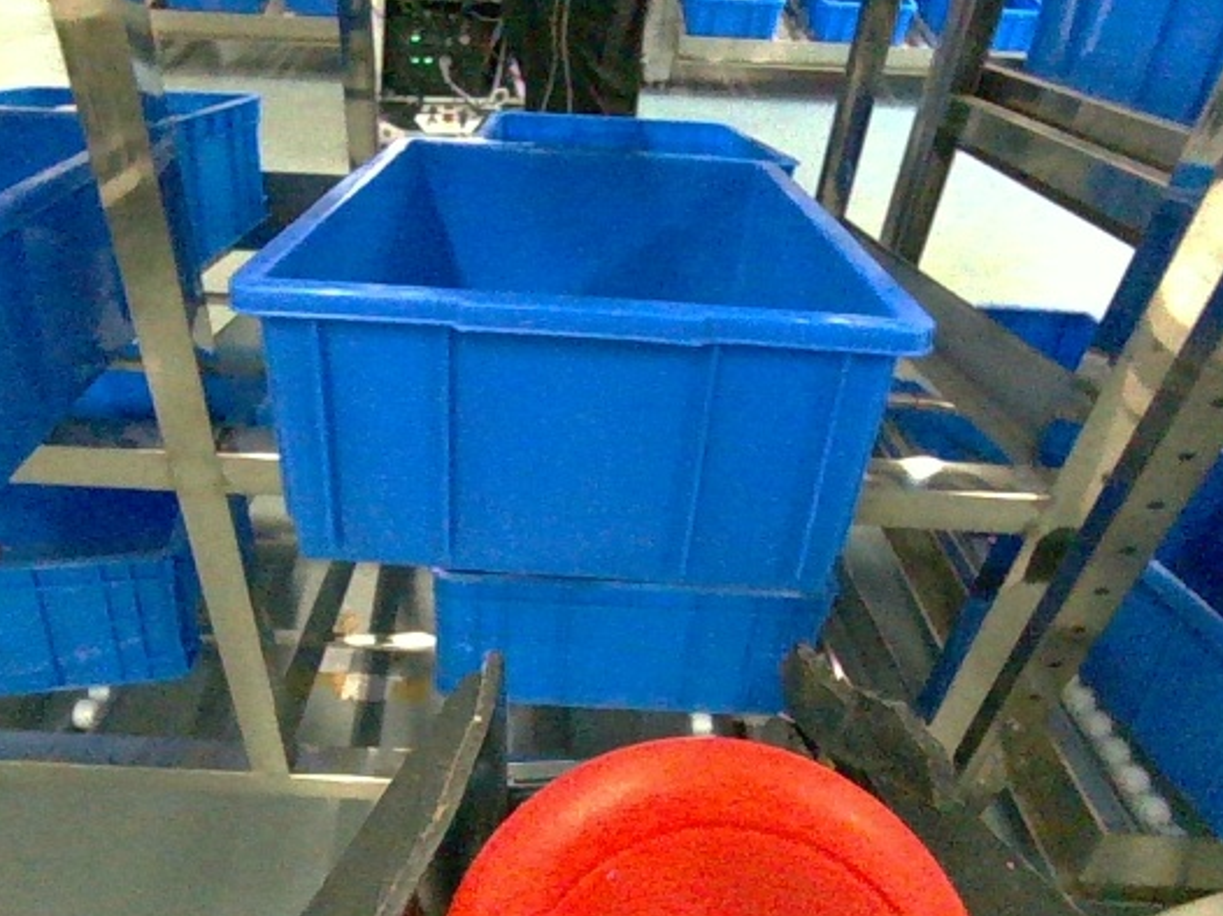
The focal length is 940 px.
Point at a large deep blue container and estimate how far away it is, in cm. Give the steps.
Position in the image: (584, 363)
Endpoints: (264, 341), (888, 382)
Size in pixels = sqrt((888 - 264)^2 + (382 - 341)^2) = 625 px
True size: about 32.0 cm
Distance = focal length * true size / size in pixels = 940 * 32.0 / 625 = 48.1 cm
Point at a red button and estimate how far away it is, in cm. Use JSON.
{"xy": [712, 907], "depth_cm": 6.3}
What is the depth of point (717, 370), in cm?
47.1
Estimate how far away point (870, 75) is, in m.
1.181
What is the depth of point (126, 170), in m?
0.541
